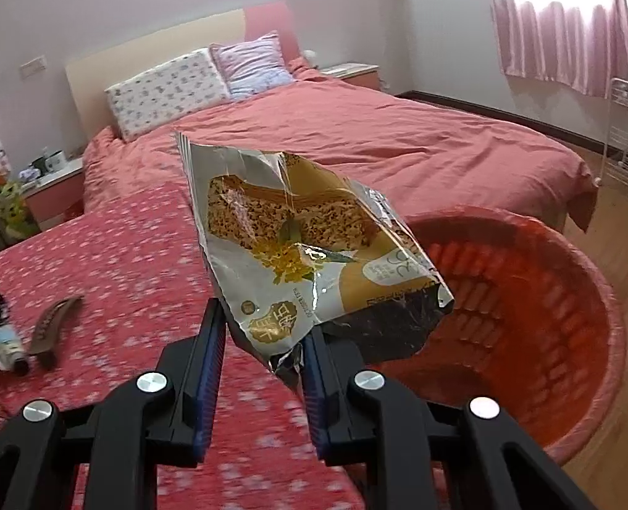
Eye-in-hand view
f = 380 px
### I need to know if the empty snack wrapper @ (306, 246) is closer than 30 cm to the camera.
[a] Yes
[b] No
a

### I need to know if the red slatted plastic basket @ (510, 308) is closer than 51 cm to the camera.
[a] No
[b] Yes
b

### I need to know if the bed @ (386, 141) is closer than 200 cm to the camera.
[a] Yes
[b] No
a

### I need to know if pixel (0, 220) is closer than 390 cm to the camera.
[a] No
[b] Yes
b

